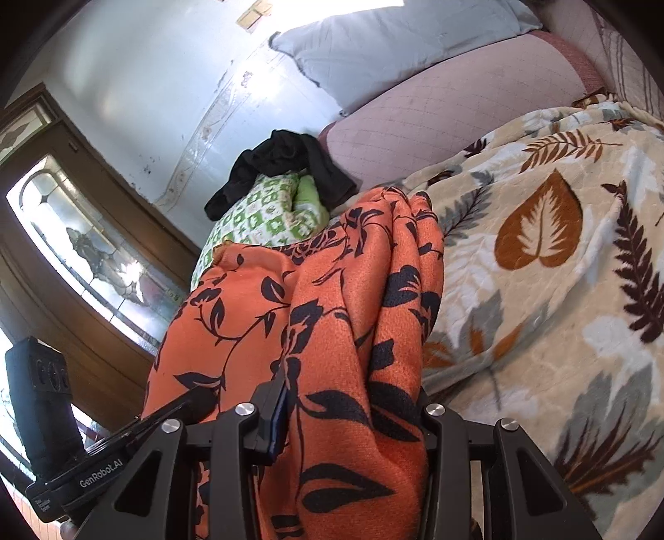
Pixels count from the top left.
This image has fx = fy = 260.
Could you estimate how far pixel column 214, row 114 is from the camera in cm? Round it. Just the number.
78
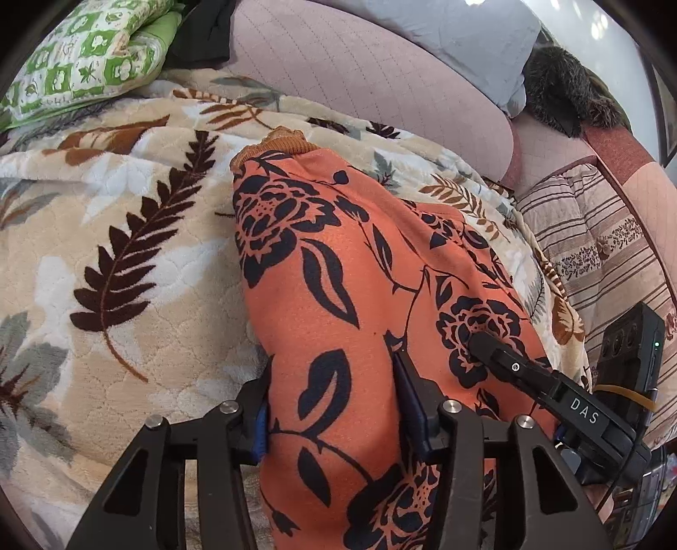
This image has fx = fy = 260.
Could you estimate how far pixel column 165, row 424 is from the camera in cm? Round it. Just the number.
6
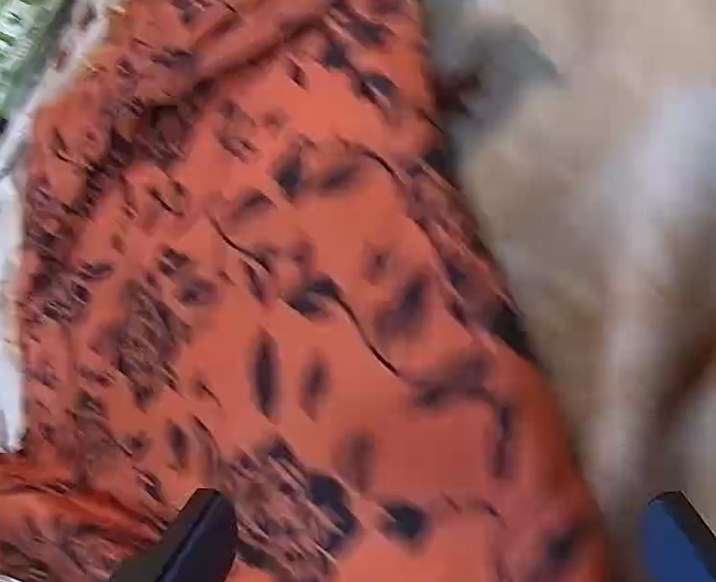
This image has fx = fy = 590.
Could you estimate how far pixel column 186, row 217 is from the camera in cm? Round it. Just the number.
33
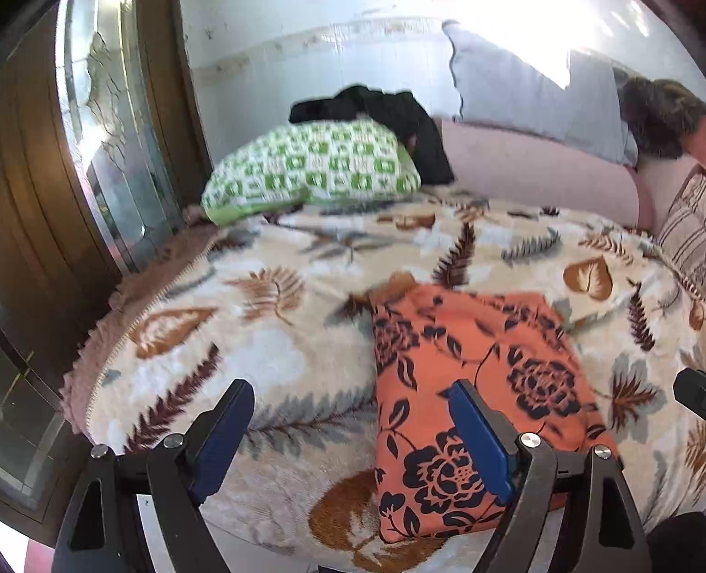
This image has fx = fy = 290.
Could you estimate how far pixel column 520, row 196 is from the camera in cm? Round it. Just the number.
66
